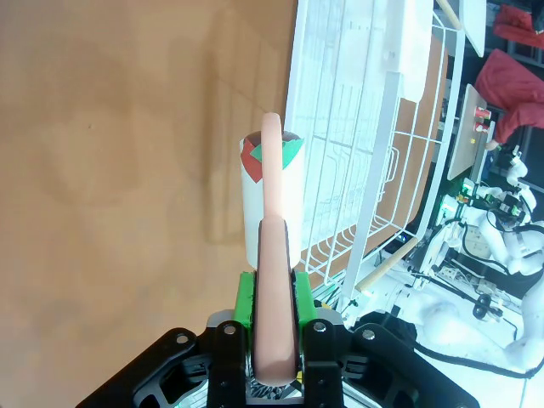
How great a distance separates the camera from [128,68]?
0.724 feet

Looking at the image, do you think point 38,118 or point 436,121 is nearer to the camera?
point 38,118

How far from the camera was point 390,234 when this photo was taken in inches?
33.42

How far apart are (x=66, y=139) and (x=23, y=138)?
1.51 inches

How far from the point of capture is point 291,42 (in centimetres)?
33.8

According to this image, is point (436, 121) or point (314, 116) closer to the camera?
point (314, 116)

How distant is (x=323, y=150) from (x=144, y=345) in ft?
1.192

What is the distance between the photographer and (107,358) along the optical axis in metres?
0.298

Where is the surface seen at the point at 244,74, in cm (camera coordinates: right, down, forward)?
(-2.9, -14.4, 30.9)

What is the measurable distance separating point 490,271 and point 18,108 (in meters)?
5.260

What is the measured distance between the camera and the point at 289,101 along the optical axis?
0.361 meters

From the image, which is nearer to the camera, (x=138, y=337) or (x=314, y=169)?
(x=138, y=337)

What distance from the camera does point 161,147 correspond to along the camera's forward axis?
10.76 inches

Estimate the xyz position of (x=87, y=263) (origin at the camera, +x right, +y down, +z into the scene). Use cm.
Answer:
(-17.3, 5.1, 25.3)

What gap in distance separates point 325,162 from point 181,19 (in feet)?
0.997

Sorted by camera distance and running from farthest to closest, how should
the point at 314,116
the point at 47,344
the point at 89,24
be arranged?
the point at 314,116 → the point at 47,344 → the point at 89,24

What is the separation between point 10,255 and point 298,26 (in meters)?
0.384

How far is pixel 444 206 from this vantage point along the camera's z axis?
5.847 feet

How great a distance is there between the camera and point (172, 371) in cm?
9.9

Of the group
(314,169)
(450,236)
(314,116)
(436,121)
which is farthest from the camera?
(450,236)

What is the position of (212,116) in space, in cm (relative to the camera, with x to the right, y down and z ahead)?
(-6.1, -9.4, 30.1)

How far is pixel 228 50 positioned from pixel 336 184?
30.8cm

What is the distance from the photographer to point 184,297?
361 millimetres
